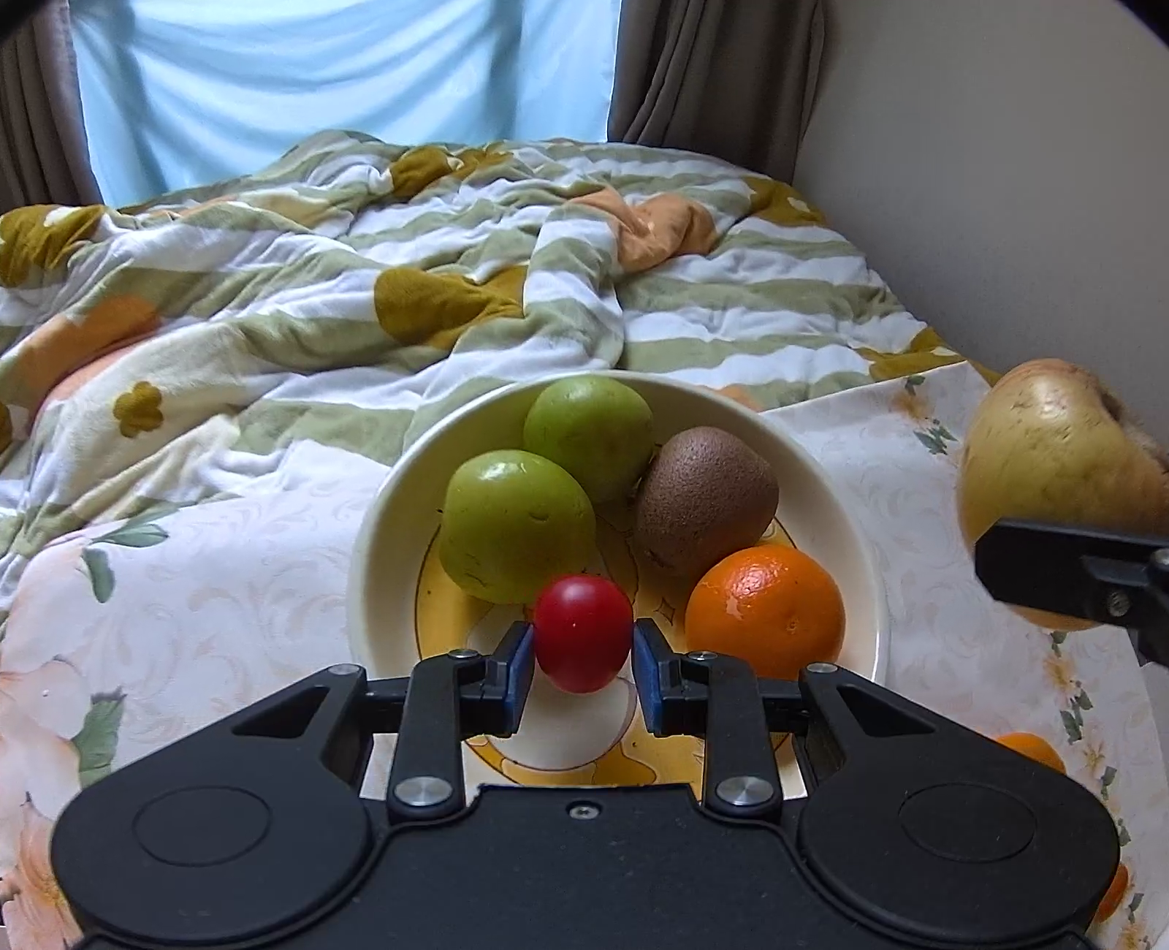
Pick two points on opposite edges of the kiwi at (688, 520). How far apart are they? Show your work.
Actual span ≈ 5.8 cm
Opposite edges: (655, 564), (748, 445)
Span in the image = √((748 - 655)² + (564 - 445)²) = 151 px
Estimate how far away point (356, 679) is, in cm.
9.1
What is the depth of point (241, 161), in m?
0.883
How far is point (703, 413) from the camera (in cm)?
22.9
